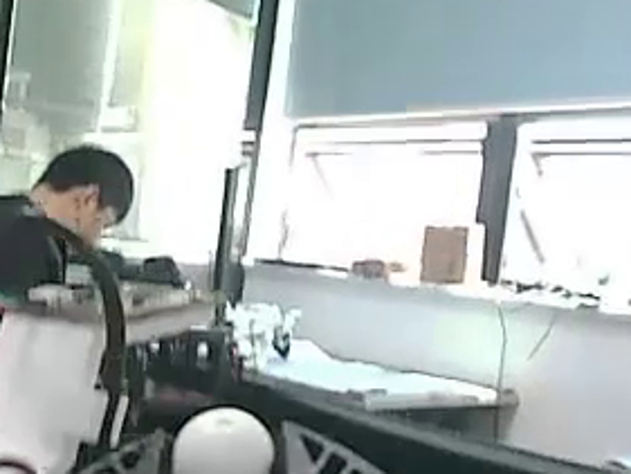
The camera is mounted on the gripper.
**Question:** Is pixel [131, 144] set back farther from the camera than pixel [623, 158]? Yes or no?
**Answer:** yes

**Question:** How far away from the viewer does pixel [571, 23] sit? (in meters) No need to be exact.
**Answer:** 2.5

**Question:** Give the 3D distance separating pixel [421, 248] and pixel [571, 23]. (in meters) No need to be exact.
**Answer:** 0.8

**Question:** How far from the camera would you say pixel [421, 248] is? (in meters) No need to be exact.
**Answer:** 3.0

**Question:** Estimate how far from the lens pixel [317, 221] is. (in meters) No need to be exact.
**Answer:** 3.4

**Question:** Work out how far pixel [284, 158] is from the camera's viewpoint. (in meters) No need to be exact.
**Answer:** 3.4

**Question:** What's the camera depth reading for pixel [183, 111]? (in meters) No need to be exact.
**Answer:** 3.5

